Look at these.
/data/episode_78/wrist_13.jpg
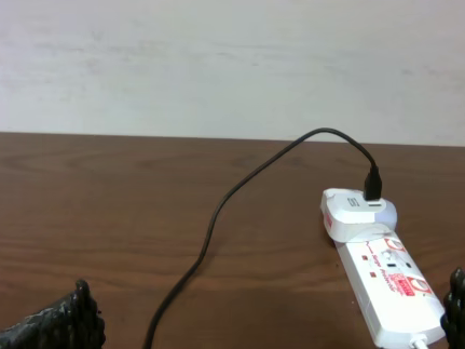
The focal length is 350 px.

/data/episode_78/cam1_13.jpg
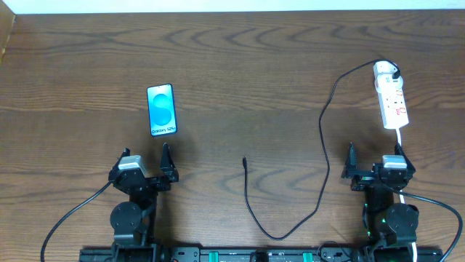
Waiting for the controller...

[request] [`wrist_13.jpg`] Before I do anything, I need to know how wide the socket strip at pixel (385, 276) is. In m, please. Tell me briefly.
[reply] The physical width of the socket strip at pixel (385, 276) comes out to 0.062 meters.
